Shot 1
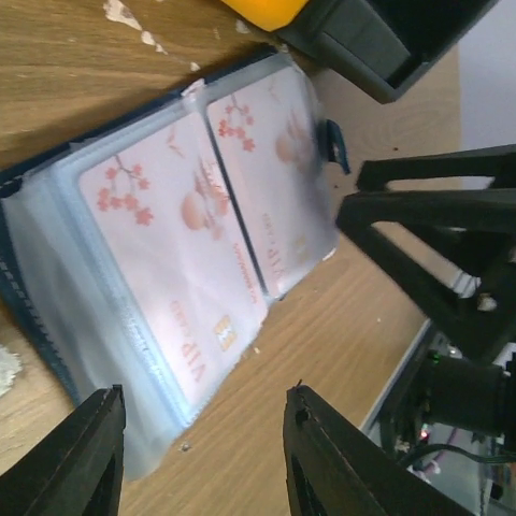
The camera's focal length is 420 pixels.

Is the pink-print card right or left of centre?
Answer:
left
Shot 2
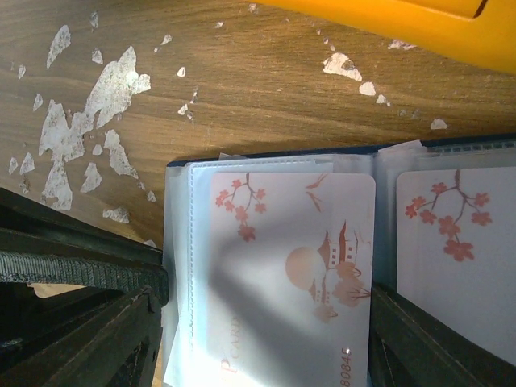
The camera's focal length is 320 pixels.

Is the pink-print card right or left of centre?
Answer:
right
